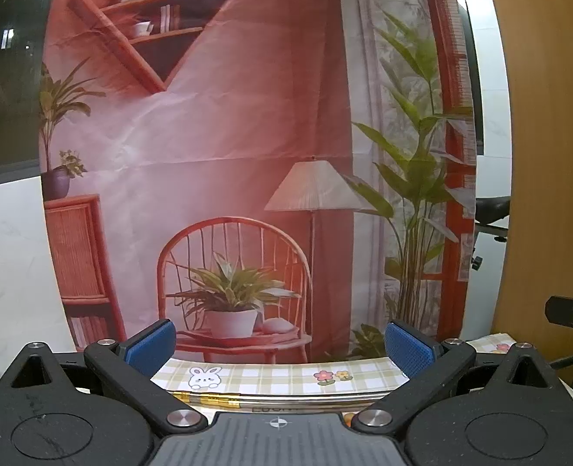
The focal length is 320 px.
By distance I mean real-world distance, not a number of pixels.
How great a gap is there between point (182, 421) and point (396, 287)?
0.871 metres

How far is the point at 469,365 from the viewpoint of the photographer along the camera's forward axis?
3.07 inches

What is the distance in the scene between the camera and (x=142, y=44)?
0.667 metres

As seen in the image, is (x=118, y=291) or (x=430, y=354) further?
(x=118, y=291)

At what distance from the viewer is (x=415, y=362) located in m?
0.103

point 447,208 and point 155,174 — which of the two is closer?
point 155,174

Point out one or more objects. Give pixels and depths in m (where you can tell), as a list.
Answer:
- green checked cloth (285,376): 0.648 m
- wooden panel (554,148)

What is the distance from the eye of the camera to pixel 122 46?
66.2 centimetres

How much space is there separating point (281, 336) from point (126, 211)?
527 millimetres

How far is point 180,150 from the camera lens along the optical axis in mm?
735

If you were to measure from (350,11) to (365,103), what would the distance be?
266 mm

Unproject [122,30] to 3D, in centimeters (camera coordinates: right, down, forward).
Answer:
(-42.6, -54.0, 65.1)

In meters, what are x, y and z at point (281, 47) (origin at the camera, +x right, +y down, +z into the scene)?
(-0.009, -0.454, 0.703)

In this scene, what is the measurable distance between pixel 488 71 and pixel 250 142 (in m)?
1.181

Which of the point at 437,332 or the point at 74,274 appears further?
the point at 437,332

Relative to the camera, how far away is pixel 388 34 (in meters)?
0.717

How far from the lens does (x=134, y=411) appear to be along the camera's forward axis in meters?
0.057

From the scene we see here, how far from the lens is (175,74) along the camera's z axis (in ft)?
2.279
